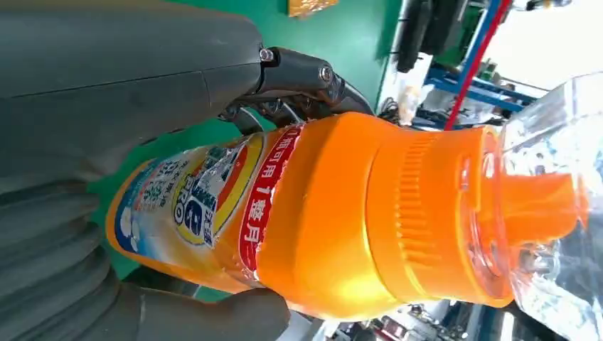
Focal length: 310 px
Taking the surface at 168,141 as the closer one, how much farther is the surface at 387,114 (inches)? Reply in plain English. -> About 18 inches.
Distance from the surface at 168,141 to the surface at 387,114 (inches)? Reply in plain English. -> Estimated: 23 inches.
